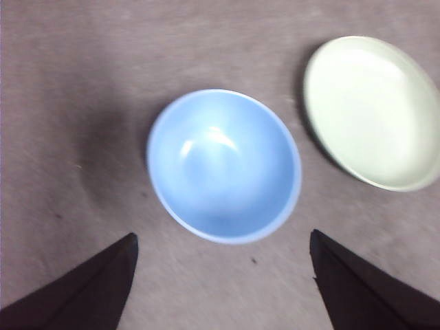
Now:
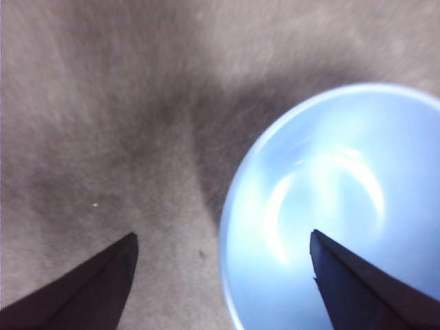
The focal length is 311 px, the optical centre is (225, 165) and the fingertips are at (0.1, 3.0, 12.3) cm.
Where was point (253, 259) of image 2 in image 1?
[173, 189]
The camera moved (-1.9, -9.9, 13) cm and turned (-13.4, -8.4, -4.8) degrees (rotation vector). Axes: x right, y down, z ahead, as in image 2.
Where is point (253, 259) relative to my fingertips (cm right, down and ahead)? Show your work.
Same point in image 1: (173, 189)
Lens distortion: small
With the camera's turn undone = (173, 189) rotated by (13.4, 8.4, 4.8) degrees = (220, 113)
Shift in y = 113 - 259 = -146 px
Pixels from centre = 113 - 165 = -52 px
Depth = (focal length * move down - pixels from centre * move ahead) / shift = (311 * (-9.9) - (-52) * 13) / (-146) = (-3078.9 - (-676)) / (-146) = -2402.9 / (-146) = 16.5 cm
Right of the camera = (x - centre x) * depth / focal length = (253 - 225) * 16.5 / 311 = 1.5 cm
Down from the camera = (y - centre y) * depth / focal length = (259 - 165) * 16.5 / 311 = 5.0 cm
From the fingertips = (right, down, depth) - fingertips = (1.5, 5.0, 16.5) - (0.1, 3.0, 12.3) = (1.4, 2.0, 4.2) cm
Between the fingers? no
